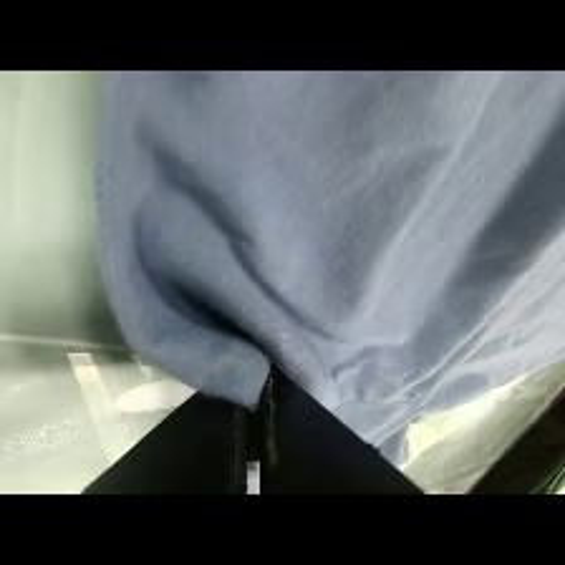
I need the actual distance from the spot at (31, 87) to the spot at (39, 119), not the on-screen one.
approximately 0.5cm
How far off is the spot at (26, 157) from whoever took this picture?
approximately 9.7cm
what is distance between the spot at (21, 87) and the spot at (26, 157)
approximately 1.2cm
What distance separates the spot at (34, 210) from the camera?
approximately 10.3cm
